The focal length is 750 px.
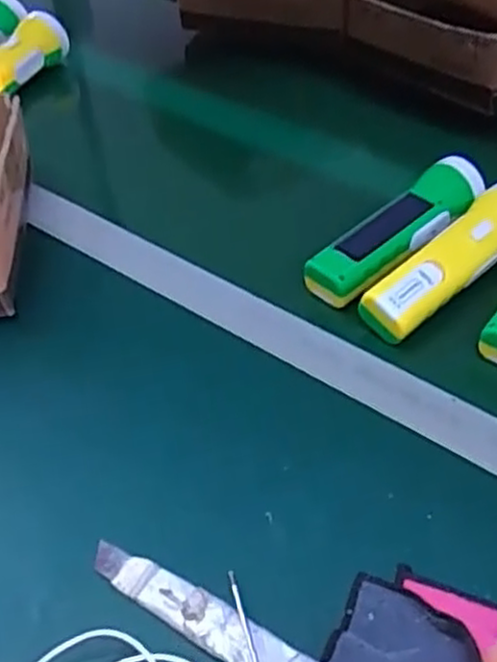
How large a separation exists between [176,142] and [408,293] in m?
0.487

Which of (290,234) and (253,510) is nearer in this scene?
(253,510)

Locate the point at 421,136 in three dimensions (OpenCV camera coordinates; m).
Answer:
(0.186, -0.207, 0.813)

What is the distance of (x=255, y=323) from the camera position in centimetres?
56.7

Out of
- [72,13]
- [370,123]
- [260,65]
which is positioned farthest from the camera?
[72,13]

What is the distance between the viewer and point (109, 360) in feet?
1.760

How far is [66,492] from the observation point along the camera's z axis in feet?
1.491

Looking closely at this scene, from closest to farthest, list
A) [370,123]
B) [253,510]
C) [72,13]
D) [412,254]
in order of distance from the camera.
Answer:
[253,510] < [412,254] < [370,123] < [72,13]

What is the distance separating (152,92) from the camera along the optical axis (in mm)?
916

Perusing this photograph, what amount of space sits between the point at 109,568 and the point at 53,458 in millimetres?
89

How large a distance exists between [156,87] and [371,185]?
27.9cm

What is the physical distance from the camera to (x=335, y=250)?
57.3cm

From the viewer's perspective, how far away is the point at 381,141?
2.782ft

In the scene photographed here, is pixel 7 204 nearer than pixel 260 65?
Yes

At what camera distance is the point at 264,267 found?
0.994 metres

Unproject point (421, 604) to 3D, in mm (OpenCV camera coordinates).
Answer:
(92, 145, 380)

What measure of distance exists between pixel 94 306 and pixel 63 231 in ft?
0.330

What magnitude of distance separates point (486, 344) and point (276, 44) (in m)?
0.542

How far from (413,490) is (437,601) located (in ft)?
0.255

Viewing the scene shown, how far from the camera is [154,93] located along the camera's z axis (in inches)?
35.95

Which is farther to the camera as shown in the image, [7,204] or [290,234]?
[290,234]

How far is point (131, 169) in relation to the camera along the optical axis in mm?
966

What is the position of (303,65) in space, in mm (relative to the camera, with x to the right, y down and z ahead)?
(65, -308, 903)
